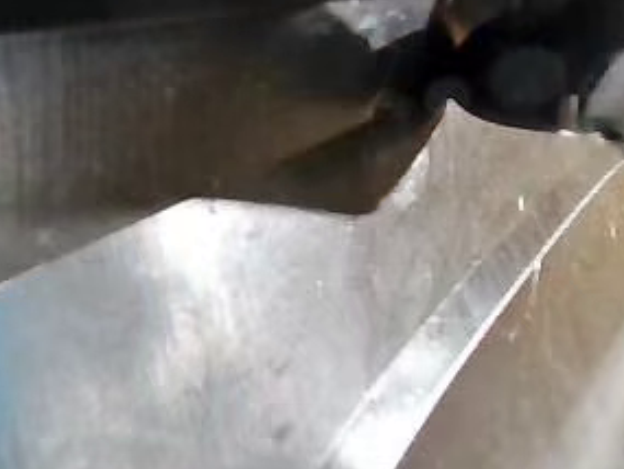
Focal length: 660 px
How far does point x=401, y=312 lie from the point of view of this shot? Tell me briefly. Somewhere near 108 millimetres.
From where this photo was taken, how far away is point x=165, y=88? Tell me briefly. 71 millimetres from the camera.
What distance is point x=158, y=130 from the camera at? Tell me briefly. The depth is 72 millimetres.
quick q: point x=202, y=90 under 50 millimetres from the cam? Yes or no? no
